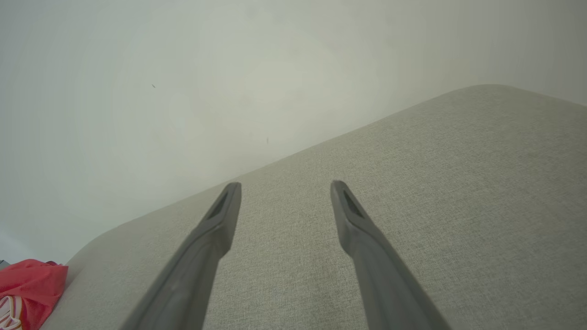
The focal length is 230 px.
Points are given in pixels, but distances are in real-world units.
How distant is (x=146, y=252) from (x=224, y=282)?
21.9cm

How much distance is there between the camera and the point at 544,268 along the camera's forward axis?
152 millimetres

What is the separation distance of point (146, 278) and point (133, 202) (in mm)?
535

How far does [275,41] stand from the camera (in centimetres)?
51.0

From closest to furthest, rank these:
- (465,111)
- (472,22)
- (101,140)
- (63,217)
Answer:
1. (465,111)
2. (472,22)
3. (101,140)
4. (63,217)

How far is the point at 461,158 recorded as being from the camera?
10.45 inches

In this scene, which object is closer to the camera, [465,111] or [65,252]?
[465,111]

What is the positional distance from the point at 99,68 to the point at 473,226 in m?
0.795

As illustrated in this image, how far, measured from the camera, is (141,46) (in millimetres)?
512

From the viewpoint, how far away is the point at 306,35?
1.653 feet

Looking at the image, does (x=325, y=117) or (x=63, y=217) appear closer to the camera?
(x=325, y=117)

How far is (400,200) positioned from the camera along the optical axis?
0.250 metres

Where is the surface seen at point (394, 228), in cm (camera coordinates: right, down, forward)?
(10.0, 4.7, 22.5)

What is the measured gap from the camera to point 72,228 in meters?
0.809

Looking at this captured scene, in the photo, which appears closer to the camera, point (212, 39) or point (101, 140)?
point (212, 39)

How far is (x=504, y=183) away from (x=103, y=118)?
0.845 m

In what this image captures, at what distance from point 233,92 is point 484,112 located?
0.516 m

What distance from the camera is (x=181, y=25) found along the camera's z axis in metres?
0.492

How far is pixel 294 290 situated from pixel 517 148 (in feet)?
0.954

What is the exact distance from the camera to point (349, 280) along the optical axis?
8.03 inches

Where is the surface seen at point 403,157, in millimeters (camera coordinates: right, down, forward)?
(149, -34, 307)

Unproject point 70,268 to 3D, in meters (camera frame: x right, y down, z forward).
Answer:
(-0.481, 0.187, 0.458)

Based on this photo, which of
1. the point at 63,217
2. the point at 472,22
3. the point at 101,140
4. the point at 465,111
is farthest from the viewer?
the point at 63,217
